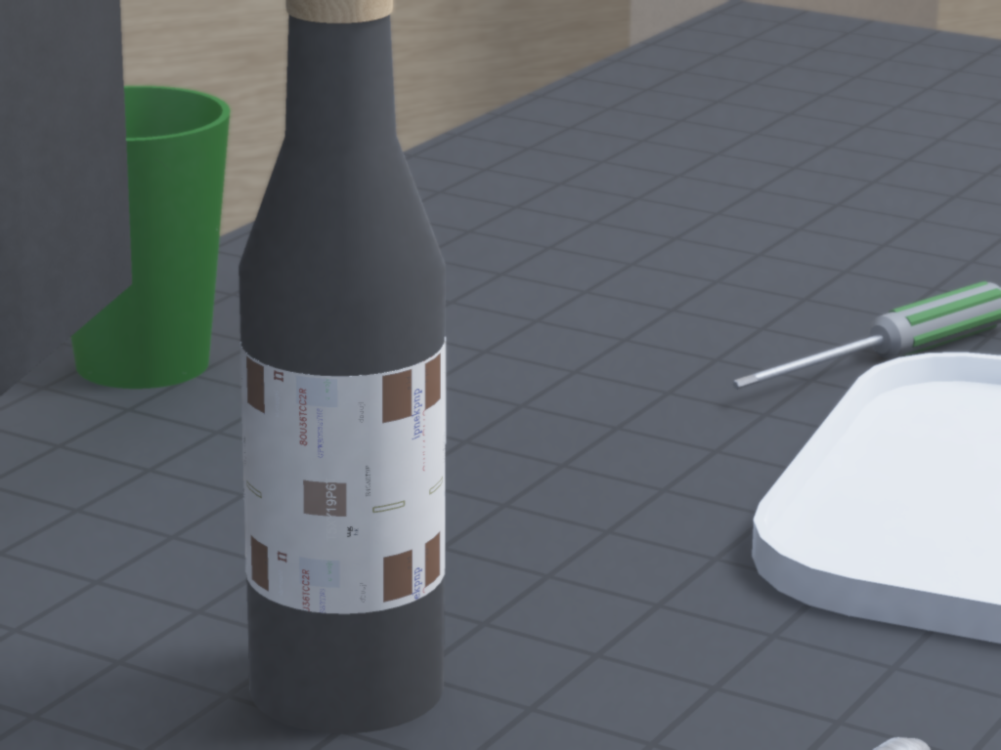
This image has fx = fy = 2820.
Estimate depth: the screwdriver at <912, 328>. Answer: Maybe 112.8 cm.
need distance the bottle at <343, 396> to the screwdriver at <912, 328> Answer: approx 38.7 cm
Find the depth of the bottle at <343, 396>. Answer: About 80.3 cm.
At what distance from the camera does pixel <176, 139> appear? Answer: I'd estimate 105.4 cm.
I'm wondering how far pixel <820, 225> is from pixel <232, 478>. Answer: ~38.0 cm
